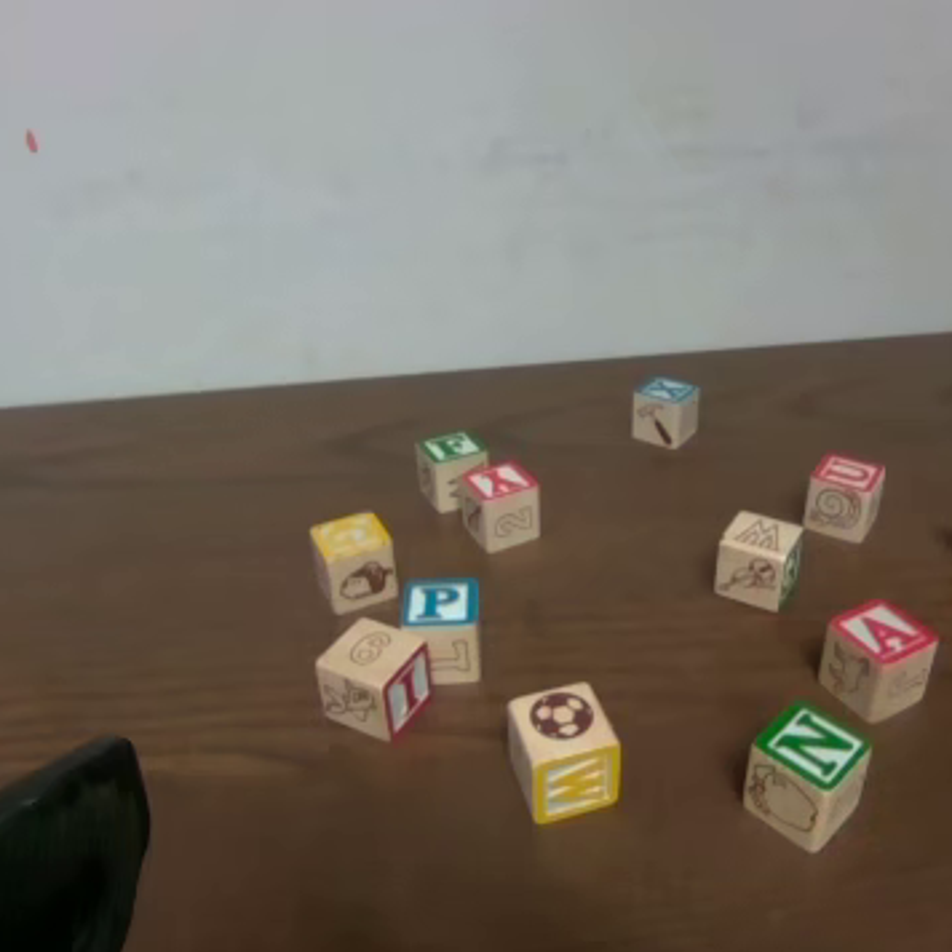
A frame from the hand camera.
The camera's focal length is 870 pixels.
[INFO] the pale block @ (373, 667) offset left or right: 6.3 cm to the left
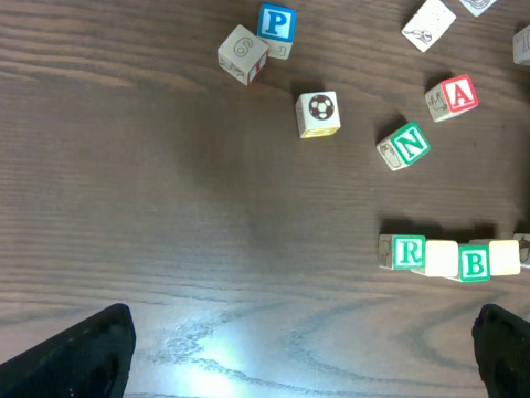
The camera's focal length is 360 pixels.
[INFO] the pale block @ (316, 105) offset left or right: 1.3 cm to the right
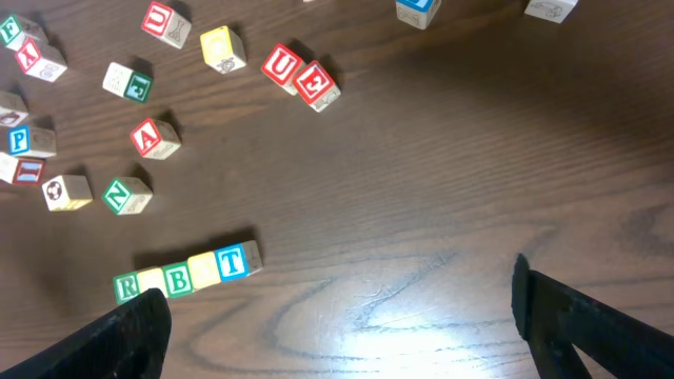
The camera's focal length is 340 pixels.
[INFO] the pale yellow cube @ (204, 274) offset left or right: 12.1 cm to the left
